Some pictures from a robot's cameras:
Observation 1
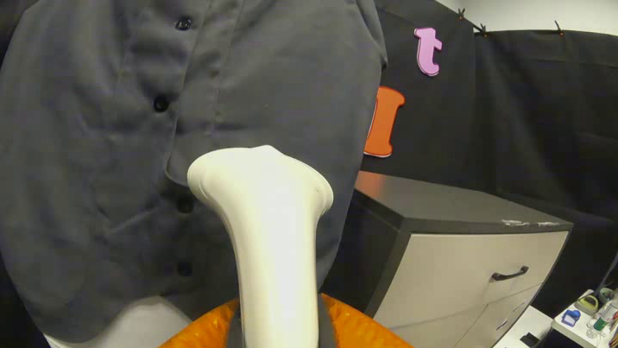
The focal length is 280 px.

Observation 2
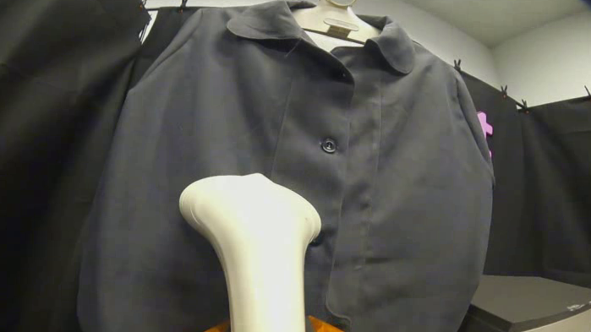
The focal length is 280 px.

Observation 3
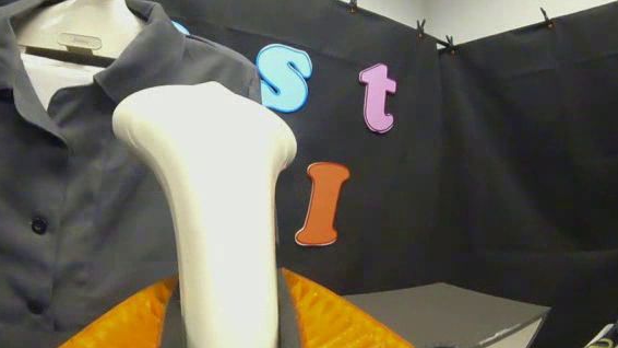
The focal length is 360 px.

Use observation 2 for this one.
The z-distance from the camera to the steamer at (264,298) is 10.5 cm.
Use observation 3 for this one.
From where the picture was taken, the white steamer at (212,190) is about 12.4 cm away.
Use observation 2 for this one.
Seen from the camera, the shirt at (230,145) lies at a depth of 26.0 cm.
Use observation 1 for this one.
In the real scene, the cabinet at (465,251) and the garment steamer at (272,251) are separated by 29.0 cm, point to point.
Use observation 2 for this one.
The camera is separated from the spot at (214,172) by 24.4 cm.
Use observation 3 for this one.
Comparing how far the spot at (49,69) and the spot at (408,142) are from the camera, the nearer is the spot at (49,69).
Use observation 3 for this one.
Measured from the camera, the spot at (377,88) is 134.9 cm away.
